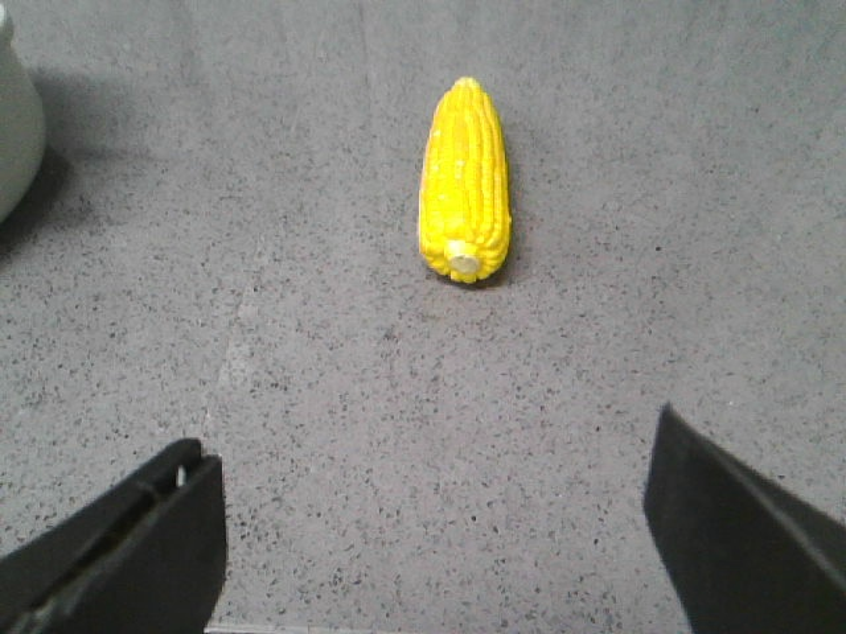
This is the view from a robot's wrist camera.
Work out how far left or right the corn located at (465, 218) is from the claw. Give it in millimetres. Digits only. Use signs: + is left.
-20
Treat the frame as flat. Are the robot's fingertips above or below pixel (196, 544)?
above
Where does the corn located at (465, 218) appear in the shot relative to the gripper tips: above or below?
above
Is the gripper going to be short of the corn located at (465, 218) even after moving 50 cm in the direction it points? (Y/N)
N
